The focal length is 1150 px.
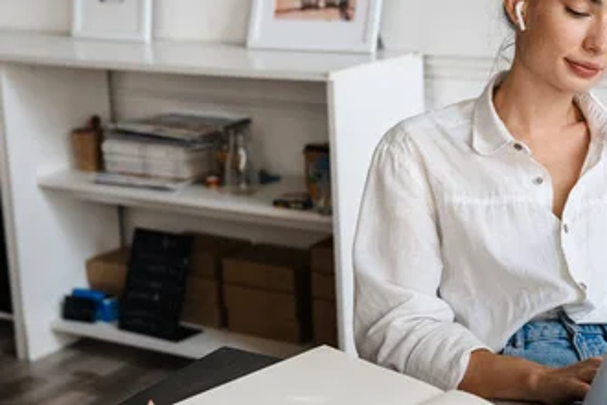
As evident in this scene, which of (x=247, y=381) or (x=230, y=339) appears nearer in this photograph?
(x=247, y=381)

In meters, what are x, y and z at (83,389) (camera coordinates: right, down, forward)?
(-0.65, 0.56, 3.50)

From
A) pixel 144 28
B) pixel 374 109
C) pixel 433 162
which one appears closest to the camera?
pixel 433 162

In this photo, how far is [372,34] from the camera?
124 inches

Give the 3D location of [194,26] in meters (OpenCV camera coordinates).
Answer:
(-0.34, -0.55, 3.59)

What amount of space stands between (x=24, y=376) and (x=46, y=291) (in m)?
0.29

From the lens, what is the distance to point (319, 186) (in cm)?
316

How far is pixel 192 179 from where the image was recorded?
11.4 ft

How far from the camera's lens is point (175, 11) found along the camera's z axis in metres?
3.62

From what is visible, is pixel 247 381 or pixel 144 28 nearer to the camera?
pixel 247 381

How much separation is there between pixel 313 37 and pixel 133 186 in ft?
2.36

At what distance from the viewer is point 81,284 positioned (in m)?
3.90

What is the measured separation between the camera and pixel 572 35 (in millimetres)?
1750

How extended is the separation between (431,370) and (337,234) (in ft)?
4.21

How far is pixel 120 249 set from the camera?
13.1 feet

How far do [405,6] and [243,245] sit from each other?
0.96m

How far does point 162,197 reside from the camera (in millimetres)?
3393

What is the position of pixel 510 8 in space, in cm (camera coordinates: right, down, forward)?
(34, -31, 183)

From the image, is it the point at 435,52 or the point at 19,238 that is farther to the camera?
the point at 19,238

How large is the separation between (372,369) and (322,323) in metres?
1.87

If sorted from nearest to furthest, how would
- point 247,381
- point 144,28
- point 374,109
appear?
point 247,381
point 374,109
point 144,28

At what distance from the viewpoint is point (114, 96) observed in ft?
12.8

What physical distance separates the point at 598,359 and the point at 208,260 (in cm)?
218
